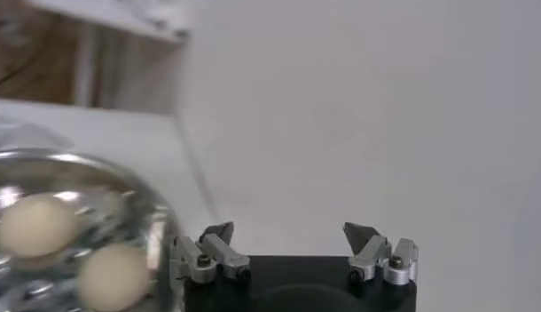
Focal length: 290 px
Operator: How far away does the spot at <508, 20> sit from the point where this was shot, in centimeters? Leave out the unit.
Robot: 25.0
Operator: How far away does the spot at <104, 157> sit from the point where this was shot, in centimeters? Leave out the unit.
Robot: 66.4
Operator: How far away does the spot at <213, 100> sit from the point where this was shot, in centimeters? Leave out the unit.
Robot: 71.3
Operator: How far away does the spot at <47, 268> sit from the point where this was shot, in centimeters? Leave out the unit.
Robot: 33.1
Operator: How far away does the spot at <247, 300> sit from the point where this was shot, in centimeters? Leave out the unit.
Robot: 12.8
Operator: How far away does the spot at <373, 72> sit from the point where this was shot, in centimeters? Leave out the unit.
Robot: 36.2
